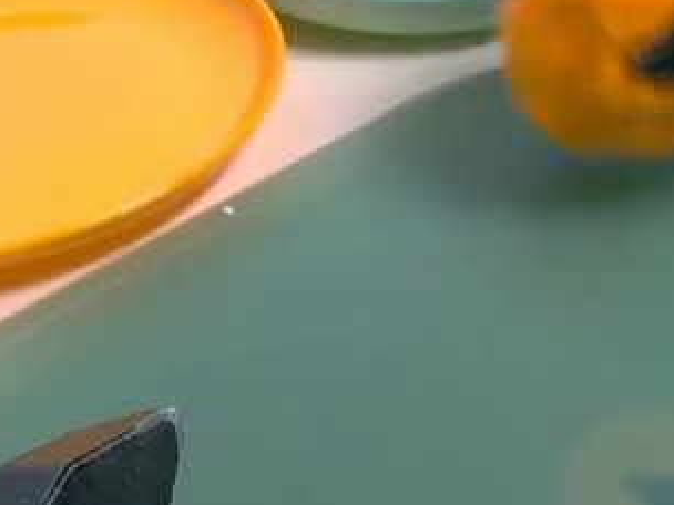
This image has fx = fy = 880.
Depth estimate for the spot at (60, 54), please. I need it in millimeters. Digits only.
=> 353
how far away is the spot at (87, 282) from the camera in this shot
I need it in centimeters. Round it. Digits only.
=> 25
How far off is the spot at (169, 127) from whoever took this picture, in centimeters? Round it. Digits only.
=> 31
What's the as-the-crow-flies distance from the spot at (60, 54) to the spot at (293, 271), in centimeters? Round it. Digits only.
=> 16
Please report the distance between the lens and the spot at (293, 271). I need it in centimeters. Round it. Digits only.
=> 25
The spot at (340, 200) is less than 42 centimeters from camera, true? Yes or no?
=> yes
